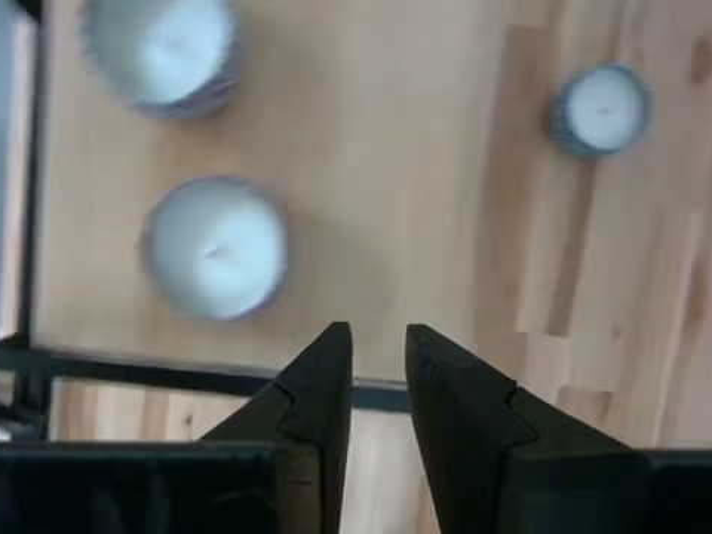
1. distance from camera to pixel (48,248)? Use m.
0.219 m
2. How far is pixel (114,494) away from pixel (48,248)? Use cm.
22.6 cm
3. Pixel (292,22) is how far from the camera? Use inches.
8.4 in
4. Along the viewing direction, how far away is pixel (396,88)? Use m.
0.219 m
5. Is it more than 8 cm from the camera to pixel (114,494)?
no
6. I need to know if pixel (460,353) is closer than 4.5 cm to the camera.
no
